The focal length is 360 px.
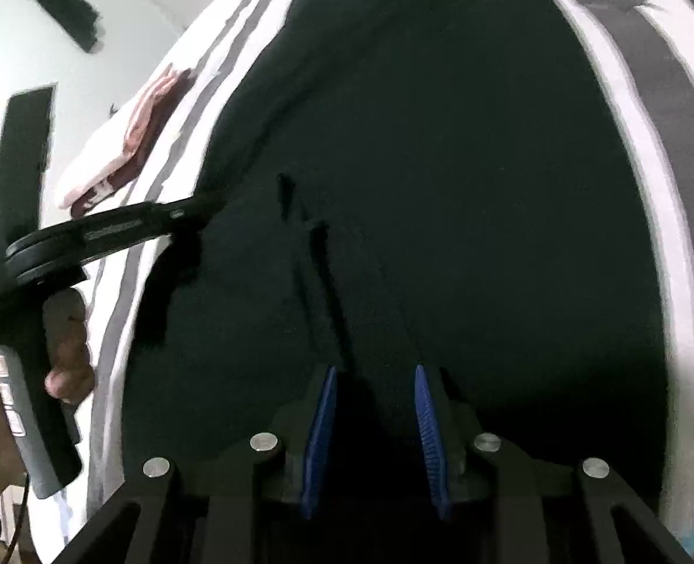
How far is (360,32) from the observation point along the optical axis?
0.233m

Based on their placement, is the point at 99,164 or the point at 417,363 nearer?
the point at 417,363

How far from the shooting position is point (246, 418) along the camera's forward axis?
0.151m

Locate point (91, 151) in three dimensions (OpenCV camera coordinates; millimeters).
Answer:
(-423, -207, 449)

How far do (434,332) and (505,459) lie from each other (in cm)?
6.5

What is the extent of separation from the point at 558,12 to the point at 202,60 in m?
0.534

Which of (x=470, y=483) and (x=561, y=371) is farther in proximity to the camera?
(x=561, y=371)

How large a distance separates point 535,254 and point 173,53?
36.48 inches

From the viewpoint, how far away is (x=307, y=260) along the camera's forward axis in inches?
6.52

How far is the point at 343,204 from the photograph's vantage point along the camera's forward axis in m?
0.175

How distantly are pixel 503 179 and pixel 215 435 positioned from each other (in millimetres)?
176

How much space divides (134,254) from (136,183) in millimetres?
137

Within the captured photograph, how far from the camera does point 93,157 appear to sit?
417 millimetres

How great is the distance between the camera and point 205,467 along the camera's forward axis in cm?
7.5

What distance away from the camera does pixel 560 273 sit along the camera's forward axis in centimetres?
11.3

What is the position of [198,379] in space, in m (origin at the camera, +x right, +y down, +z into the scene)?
(-0.078, 0.051, 0.173)

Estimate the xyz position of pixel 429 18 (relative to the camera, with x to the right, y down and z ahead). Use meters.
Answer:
(0.056, -0.192, 0.205)

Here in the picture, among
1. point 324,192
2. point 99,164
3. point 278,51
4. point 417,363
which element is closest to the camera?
point 417,363

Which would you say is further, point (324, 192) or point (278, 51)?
point (278, 51)

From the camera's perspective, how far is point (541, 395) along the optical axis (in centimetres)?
10.2

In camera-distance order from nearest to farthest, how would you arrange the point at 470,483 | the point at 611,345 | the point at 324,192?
the point at 470,483 → the point at 611,345 → the point at 324,192

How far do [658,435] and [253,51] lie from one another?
484 millimetres

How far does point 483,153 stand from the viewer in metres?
0.146
